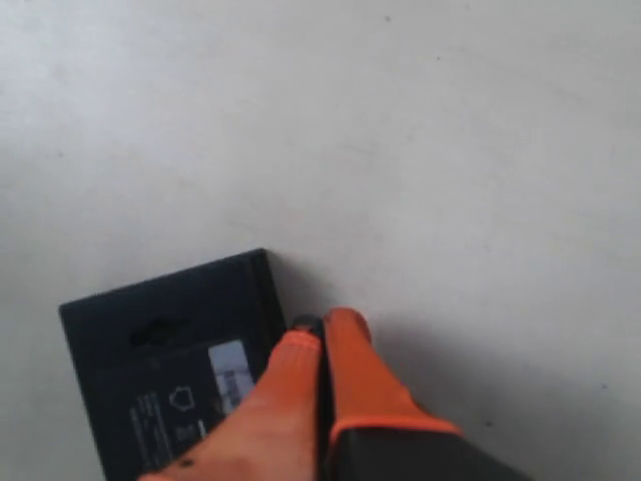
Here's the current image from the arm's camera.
Q1. In this image, is the point at (439, 141) over 30 cm away from the camera? Yes or no?
A1. no

Q2. In this image, is the point at (524, 279) over 10 cm away from the camera? Yes or no?
A2. yes

Q3. In this image, is the point at (327, 227) over 40 cm away from the camera? Yes or no?
A3. no

Q4. In this image, is the point at (201, 178) over 6.3 cm away from the camera? Yes or no?
A4. yes

Q5. In this image, is the point at (170, 359) over 9 cm away from the camera? Yes or no?
A5. yes

Q6. In this image, is the point at (94, 376) over 6.9 cm away from the camera? Yes or no?
A6. yes

Q7. How far away from the viewer does the point at (95, 68) sit?
A7. about 15.9 cm

